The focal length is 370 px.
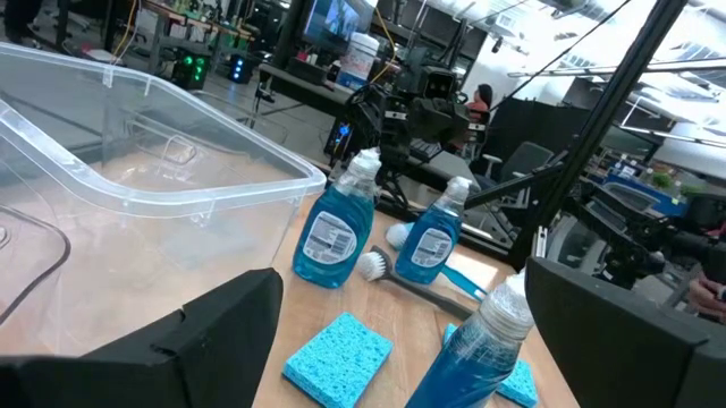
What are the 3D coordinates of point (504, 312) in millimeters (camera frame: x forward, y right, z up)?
(205, 78, -58)

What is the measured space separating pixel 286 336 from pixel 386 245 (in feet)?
0.99

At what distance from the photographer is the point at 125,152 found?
39.1 cm

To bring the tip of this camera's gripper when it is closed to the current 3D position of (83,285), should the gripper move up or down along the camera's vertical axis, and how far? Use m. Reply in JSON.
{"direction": "down", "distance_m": 0.021}

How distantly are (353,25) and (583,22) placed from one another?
4.45 metres

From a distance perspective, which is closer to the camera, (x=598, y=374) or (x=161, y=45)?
(x=598, y=374)

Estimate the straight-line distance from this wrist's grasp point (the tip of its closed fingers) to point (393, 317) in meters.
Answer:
0.34

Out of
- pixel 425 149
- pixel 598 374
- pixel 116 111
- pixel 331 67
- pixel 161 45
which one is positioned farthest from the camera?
pixel 161 45

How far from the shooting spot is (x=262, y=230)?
0.890 feet

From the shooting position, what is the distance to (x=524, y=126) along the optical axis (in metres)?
4.22

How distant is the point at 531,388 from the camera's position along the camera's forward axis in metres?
0.39

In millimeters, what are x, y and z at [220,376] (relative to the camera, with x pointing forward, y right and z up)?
(73, -29, -34)

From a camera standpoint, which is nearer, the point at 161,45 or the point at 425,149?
the point at 425,149

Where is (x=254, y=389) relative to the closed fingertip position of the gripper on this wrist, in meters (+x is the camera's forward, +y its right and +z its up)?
(-0.021, -0.037, -0.025)

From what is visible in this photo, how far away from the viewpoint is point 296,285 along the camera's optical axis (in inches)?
16.22

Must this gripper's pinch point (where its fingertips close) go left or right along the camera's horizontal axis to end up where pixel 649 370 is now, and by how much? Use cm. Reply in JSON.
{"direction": "right", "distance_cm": 4.0}

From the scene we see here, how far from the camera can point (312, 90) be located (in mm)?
1222

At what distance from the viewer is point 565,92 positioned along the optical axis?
4.72 metres

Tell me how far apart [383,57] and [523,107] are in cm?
344.5

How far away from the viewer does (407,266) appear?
525mm

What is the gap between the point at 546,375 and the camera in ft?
1.47

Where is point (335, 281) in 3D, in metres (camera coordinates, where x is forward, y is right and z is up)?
(0.430, -0.036, -0.086)

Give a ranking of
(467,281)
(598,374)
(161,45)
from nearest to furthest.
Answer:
(598,374)
(467,281)
(161,45)

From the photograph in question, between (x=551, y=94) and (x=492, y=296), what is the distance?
537.5 centimetres

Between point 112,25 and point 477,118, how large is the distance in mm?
3944

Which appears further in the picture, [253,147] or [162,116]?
[162,116]

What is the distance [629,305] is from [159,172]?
1.395 ft
